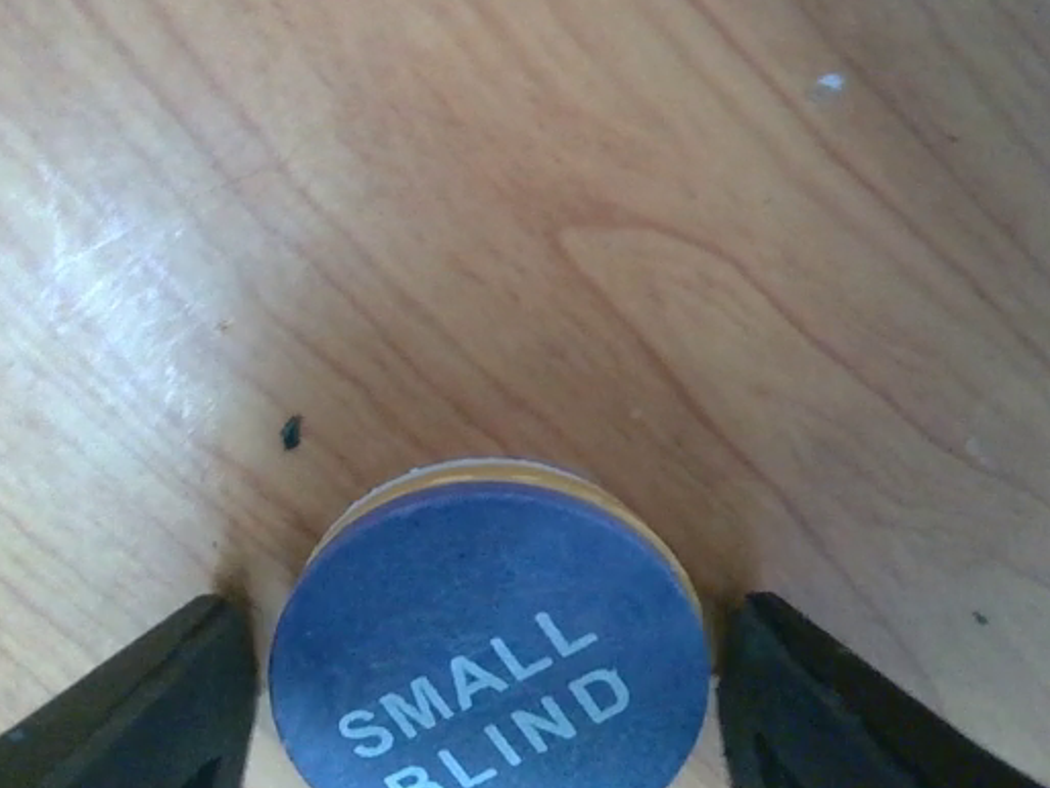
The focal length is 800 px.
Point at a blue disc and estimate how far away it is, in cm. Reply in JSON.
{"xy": [489, 660], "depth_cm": 8.3}
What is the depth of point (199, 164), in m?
0.081
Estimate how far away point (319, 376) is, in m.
0.088
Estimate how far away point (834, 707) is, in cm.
6.4
